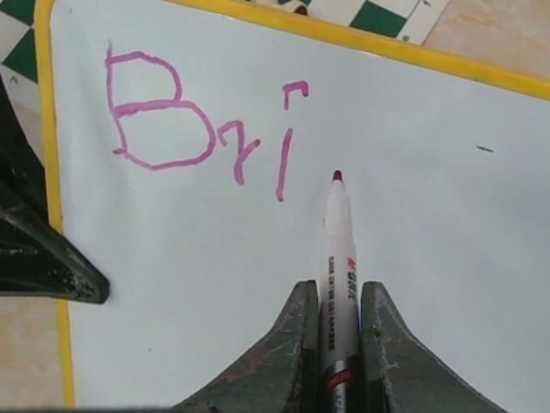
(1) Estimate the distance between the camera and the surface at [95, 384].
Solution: About 0.32 m from the camera.
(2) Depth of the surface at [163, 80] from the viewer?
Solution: Looks like 0.23 m.
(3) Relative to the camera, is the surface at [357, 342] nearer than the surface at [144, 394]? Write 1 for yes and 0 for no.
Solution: 1
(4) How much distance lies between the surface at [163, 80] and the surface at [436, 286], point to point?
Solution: roughly 0.13 m
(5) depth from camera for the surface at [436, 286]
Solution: Estimated at 0.23 m.
